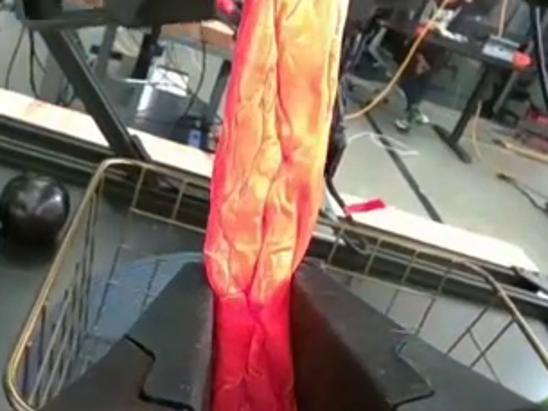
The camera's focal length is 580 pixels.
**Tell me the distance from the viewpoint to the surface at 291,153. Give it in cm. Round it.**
10

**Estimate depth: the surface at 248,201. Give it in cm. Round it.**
10

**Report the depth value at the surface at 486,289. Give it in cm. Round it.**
70

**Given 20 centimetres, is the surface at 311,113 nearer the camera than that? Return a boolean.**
True

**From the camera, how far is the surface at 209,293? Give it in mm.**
90

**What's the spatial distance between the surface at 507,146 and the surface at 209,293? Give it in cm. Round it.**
515

